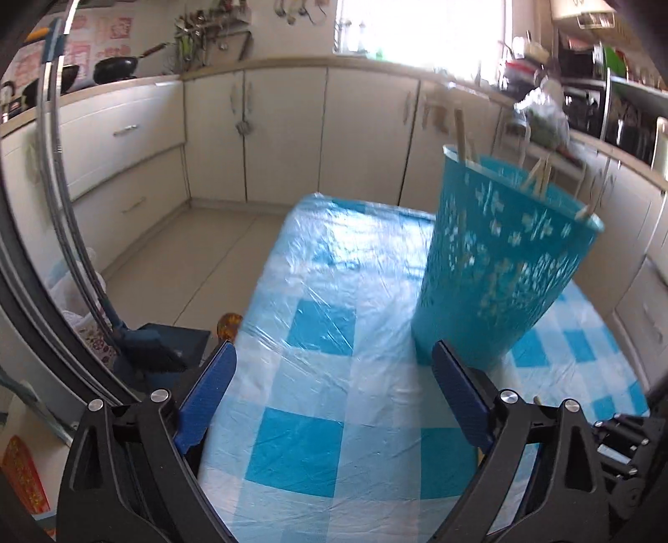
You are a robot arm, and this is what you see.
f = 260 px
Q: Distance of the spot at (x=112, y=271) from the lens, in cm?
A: approx. 80.3 cm
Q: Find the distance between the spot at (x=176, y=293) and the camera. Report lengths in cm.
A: approx. 80.3 cm
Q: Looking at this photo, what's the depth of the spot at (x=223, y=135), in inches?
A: approx. 39.5 in
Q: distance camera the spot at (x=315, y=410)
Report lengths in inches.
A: approx. 6.3 in
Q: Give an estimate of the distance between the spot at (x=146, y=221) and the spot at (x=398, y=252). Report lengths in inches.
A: approx. 45.6 in
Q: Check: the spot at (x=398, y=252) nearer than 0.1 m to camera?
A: no
